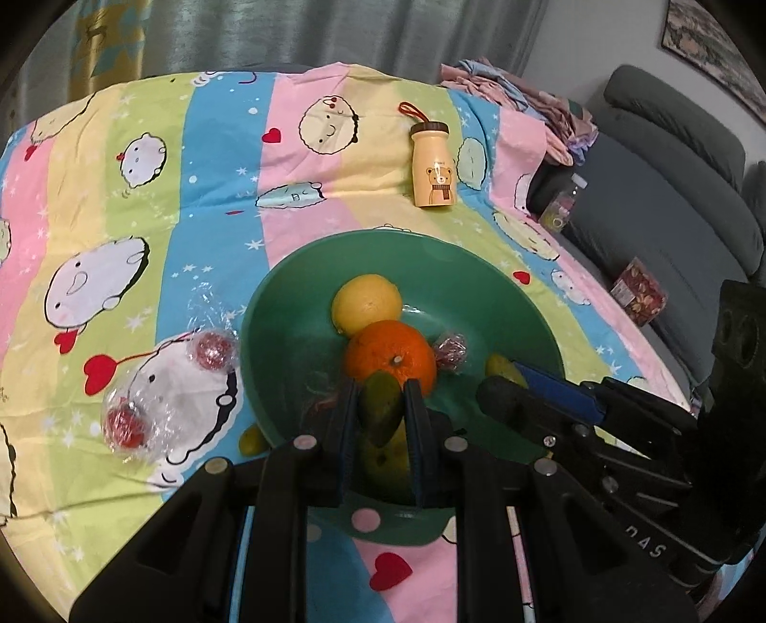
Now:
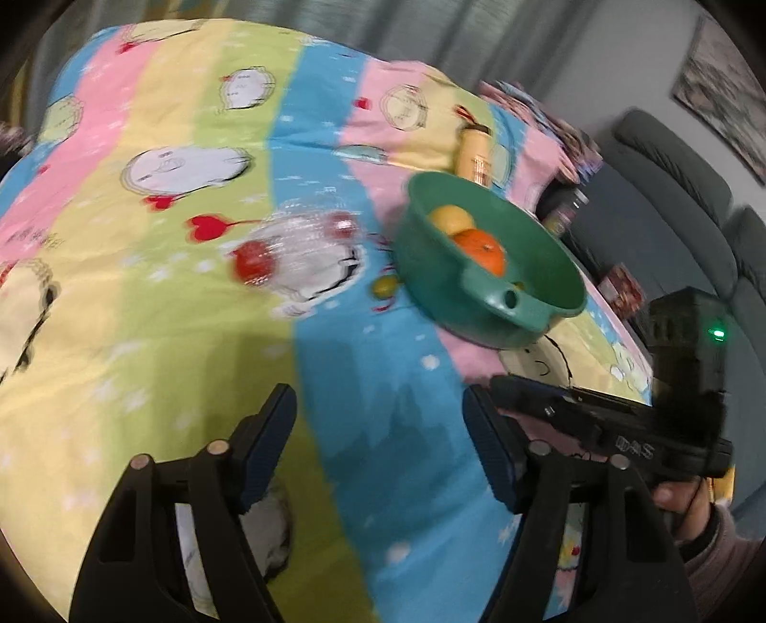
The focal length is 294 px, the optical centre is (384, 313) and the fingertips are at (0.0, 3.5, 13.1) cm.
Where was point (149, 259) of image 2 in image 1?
[59, 422]
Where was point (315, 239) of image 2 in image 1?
[190, 373]
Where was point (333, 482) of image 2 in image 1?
out of view
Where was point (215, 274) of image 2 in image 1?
[102, 438]
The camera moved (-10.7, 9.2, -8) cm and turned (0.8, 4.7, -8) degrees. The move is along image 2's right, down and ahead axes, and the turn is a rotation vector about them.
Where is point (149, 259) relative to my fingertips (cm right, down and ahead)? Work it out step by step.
Match in image 1: (59, 422)
Lens distortion: too large to triangulate
Estimated depth ≈ 16.8 cm
Right of the camera ≈ -17.9 cm
Down from the camera ≈ -4.1 cm
From the fingertips = (right, down, depth) − fingertips = (-17.9, -4.1, 16.8) − (0.0, 3.5, 13.1) = (-17.9, -7.6, 3.7) cm
Would closing now pinch that exact spot? no
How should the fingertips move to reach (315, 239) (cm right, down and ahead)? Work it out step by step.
Match in image 1: (190, 373)
Lens distortion: too large to triangulate
Estimated depth ≈ 25.5 cm
Right of the camera ≈ -6.2 cm
Down from the camera ≈ -6.7 cm
From the fingertips = (right, down, depth) − fingertips = (-6.2, -6.7, 25.5) − (0.0, 3.5, 13.1) = (-6.2, -10.2, 12.4) cm
Would closing now pinch that exact spot? no
